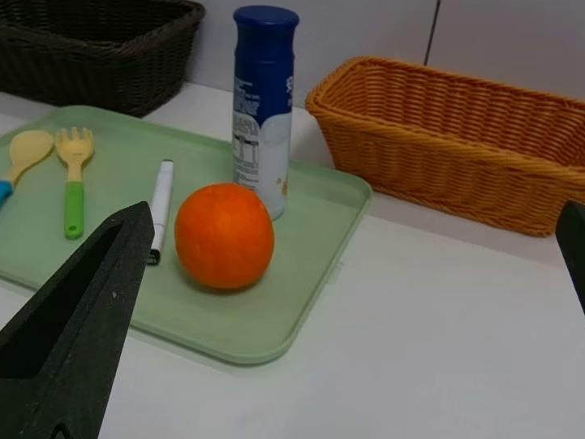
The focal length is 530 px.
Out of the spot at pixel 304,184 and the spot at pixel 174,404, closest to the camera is the spot at pixel 174,404.
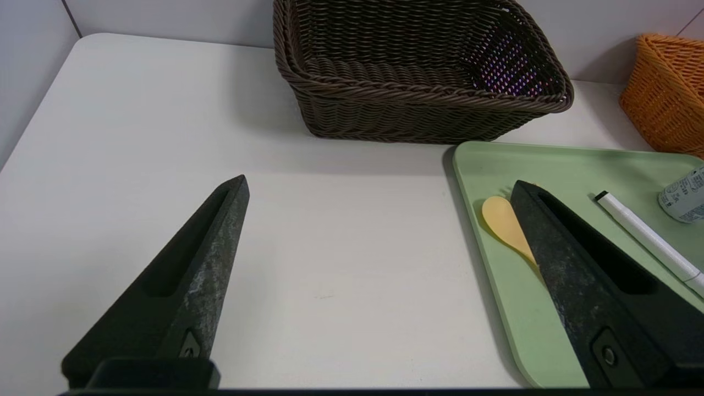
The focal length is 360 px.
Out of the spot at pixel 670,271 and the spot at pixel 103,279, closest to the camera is the spot at pixel 103,279.
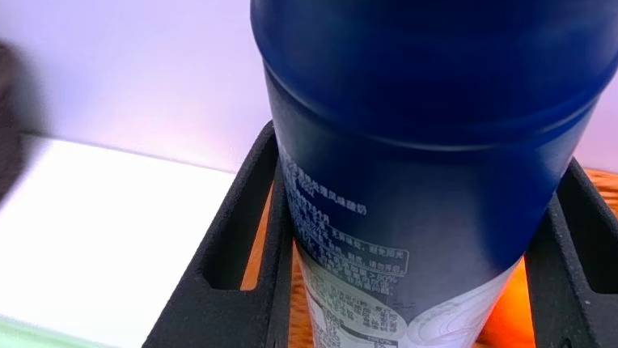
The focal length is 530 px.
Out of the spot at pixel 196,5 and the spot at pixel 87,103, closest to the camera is the spot at pixel 196,5.
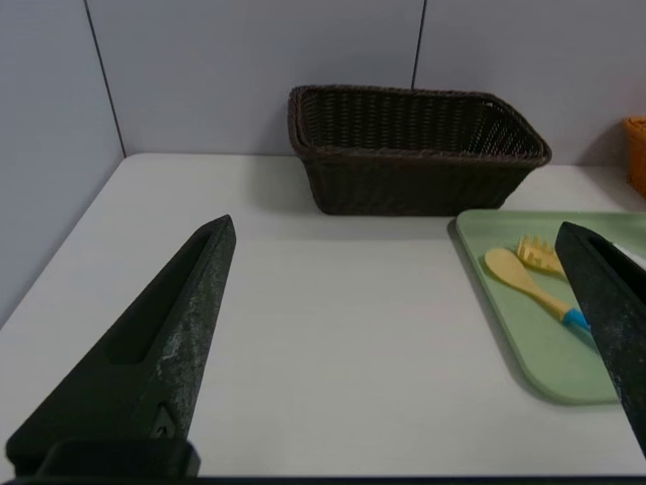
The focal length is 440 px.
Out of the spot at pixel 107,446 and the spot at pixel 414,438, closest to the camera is the spot at pixel 107,446.
